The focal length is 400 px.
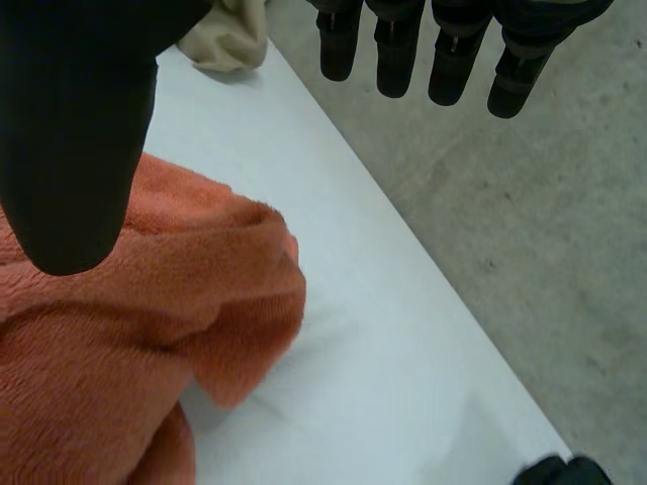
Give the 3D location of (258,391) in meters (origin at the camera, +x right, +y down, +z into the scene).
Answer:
(-0.045, 0.111, 0.289)

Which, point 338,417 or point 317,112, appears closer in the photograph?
point 338,417

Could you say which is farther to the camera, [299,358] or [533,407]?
[533,407]

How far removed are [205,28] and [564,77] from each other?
53.2 cm

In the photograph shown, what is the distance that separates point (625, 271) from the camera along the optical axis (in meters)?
0.568

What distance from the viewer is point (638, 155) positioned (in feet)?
1.821

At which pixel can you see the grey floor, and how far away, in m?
(527, 202), 0.639 m

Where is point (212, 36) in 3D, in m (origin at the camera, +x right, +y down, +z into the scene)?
(-0.143, -0.269, 0.526)

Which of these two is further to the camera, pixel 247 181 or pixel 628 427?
pixel 628 427

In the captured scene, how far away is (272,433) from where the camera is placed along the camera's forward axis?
0.901 feet

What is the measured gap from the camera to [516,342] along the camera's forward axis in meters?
0.655

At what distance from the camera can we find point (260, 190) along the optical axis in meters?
0.466

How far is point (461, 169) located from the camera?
698 millimetres

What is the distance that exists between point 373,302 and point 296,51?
0.666m

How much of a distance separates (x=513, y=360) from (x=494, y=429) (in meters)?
0.207

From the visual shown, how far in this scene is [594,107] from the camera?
22.91 inches

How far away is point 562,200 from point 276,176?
1.447 ft

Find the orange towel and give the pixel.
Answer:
[121,344]

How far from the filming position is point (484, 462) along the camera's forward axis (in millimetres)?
425
